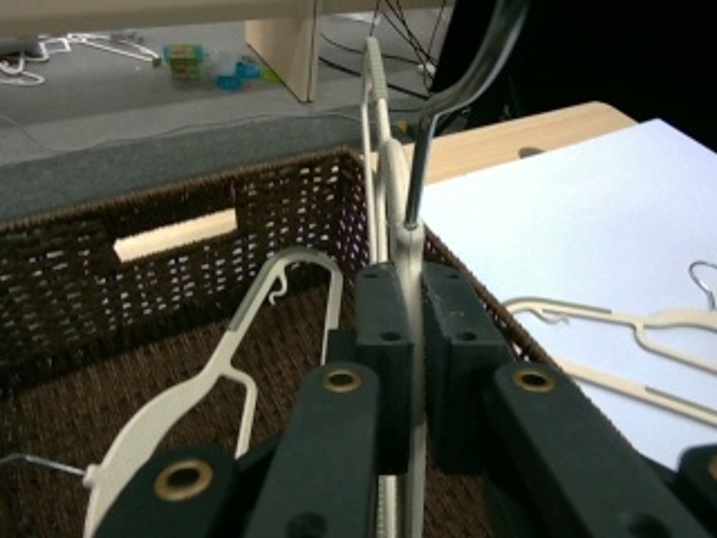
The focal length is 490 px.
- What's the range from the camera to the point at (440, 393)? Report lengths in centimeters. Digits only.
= 8.1
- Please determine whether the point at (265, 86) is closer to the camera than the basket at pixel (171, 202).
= No
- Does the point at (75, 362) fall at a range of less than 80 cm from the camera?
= Yes
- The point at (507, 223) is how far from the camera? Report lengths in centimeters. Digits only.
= 50.7
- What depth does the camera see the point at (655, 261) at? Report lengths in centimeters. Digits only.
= 49.6
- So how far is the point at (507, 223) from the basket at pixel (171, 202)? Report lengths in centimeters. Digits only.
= 34.1
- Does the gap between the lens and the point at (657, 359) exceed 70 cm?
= No
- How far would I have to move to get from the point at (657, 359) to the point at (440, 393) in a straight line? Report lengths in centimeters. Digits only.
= 41.1
